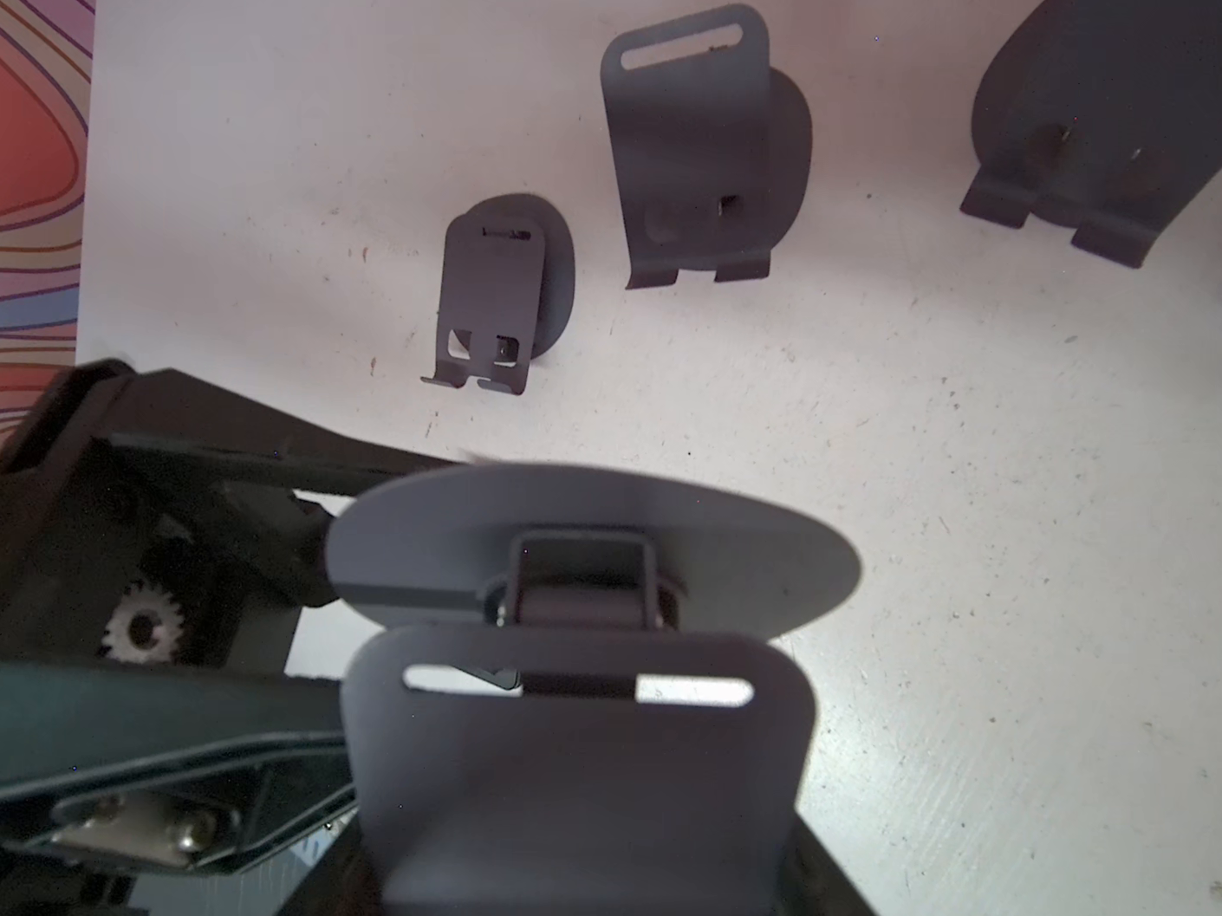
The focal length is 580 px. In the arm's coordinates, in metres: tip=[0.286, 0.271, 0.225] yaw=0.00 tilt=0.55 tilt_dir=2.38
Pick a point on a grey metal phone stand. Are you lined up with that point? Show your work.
Grey metal phone stand: pixel (575, 790)
Spot straight below the gripper: (582, 830)
Error right in the image ≈ 0.007 m
Error up in the image ≈ 0.018 m
Image right, in the arm's axes = (cos(yaw), sin(yaw)) = (cos(0.00), sin(0.00)) = (1.000, 0.000)
Image up, in the arm's axes = (-sin(yaw), cos(yaw)) = (0.000, 1.000)
Move = error right × image right + error up × image up = 0.007 × (1.000, 0.000) + 0.018 × (0.000, 1.000) = (0.007, 0.018) m
New position = tip + move = (0.286, 0.271) + (0.007, 0.018) = (0.293, 0.289) m
Distance to move = √(0.007² + 0.018²) = 0.019 m
Lined up (within 0.02 m)? 0.019 < 0.02, so yes
